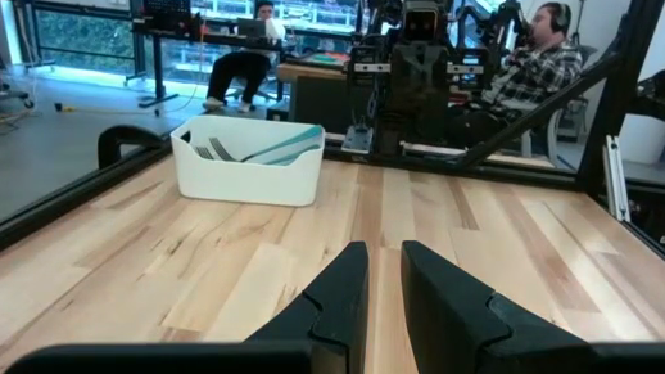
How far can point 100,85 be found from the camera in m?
4.727

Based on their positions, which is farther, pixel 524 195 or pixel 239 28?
pixel 239 28

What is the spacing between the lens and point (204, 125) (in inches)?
24.83

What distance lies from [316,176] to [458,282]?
480mm

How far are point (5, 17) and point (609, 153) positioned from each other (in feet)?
17.391

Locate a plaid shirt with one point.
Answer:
(534, 70)

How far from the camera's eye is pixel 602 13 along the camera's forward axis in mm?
4190

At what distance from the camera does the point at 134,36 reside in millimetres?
4543

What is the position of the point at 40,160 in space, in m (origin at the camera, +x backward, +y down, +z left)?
(-2.755, -0.176, 1.906)

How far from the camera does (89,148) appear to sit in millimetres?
3040

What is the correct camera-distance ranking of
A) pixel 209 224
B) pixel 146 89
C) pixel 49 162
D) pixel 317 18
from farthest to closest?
pixel 146 89, pixel 317 18, pixel 49 162, pixel 209 224

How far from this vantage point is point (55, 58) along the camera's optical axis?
4.659 metres

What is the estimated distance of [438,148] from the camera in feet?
2.686

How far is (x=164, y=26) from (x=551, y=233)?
164.23 inches

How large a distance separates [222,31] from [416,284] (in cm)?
424.2

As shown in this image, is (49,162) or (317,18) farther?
(317,18)

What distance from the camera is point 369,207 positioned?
57.2 cm

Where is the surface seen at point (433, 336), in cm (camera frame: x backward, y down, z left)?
(-7.9, 2.9, -1.9)
